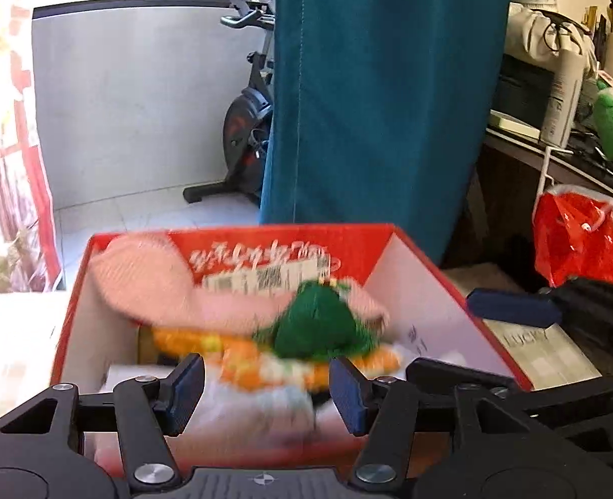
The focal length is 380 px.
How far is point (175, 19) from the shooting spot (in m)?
1.508

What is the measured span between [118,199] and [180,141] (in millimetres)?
445

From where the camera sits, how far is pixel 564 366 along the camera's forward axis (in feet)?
1.356

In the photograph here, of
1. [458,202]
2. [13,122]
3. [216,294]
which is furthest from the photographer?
[13,122]

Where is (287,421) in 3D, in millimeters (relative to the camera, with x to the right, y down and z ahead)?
(-9, 92, 189)

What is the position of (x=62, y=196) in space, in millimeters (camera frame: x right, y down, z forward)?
(-1228, -290, 1617)

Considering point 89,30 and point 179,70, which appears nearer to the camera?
point 89,30

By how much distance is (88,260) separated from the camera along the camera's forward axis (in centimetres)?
27.4

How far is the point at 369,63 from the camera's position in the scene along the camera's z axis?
377mm

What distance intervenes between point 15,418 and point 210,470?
51 millimetres

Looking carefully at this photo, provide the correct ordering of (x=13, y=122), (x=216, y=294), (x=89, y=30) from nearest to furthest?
(x=216, y=294)
(x=13, y=122)
(x=89, y=30)

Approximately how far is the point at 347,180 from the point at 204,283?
215 mm

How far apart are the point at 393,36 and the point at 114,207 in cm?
170.6

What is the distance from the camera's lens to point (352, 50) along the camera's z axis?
0.368 metres

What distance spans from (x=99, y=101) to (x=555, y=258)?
1.858 meters

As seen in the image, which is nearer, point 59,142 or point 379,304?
point 379,304

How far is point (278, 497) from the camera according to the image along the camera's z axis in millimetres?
52

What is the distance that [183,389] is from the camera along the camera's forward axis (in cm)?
10.4

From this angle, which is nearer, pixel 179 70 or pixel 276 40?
pixel 276 40

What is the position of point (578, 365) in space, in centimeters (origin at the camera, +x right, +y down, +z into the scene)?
(39.5, 15.4, 41.6)

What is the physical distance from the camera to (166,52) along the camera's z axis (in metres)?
1.572

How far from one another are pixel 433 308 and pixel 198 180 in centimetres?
187.4

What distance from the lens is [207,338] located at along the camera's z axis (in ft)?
0.907
